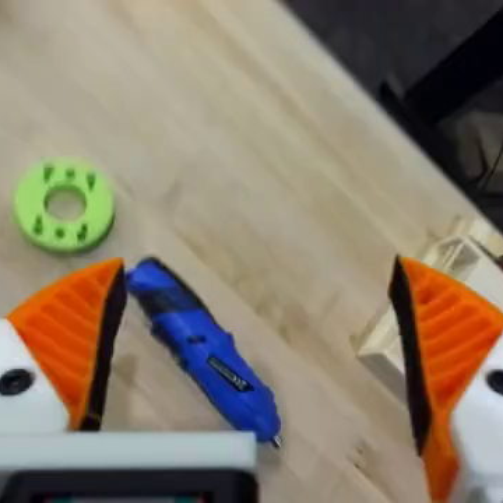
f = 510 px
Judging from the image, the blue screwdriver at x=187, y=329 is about 20.4 cm long.
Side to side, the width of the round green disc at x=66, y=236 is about 8.7 cm.
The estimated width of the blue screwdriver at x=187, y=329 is 5.1 cm.
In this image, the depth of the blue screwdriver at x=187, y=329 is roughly 46.7 cm.
